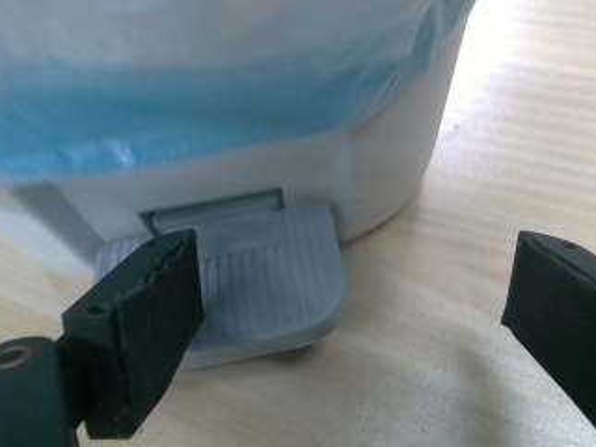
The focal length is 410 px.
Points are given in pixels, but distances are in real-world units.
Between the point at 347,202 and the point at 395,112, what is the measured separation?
3.3cm

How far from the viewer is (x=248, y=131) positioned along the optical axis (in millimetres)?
95

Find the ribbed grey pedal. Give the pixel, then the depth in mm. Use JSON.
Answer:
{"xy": [267, 274], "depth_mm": 100}

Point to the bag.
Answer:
(155,103)

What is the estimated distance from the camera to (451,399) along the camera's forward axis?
4.30 inches

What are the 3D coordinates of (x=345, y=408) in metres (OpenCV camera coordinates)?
(0.013, 0.051, 0.111)

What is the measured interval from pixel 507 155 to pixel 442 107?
0.054 m

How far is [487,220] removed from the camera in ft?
0.463

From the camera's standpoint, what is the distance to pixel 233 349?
0.300 feet

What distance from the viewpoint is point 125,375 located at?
64 millimetres

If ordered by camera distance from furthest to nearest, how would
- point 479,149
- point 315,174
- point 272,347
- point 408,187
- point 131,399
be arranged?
point 479,149 → point 408,187 → point 315,174 → point 272,347 → point 131,399

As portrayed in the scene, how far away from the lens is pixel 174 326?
79 millimetres

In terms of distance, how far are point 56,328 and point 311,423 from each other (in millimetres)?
83

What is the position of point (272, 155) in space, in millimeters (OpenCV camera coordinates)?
(-6, -18, 107)

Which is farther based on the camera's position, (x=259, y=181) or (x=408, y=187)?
(x=408, y=187)

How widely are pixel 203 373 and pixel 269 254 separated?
4.5cm

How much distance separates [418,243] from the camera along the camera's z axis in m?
0.139

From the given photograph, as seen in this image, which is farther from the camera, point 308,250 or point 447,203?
point 447,203

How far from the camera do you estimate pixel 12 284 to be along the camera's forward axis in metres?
0.142
